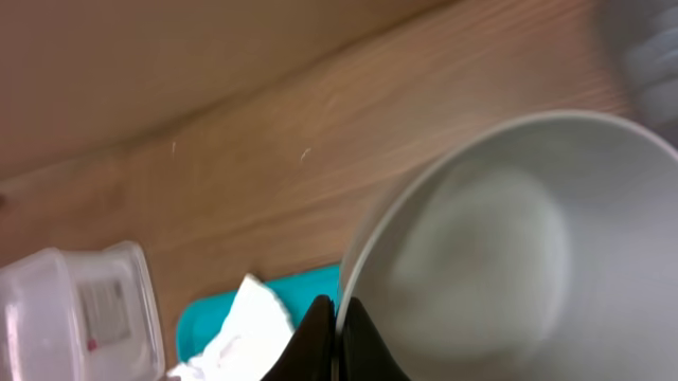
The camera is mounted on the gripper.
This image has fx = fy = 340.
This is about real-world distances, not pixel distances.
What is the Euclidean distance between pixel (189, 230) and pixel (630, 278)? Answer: About 44.2 cm.
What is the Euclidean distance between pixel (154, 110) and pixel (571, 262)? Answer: About 46.3 cm.
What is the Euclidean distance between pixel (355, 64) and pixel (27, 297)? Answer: About 57.2 cm.
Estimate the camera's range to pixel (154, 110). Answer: About 43.7 cm.
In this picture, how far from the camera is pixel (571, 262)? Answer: About 13.3 cm.
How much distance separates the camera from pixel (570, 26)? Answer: About 31.3 cm.
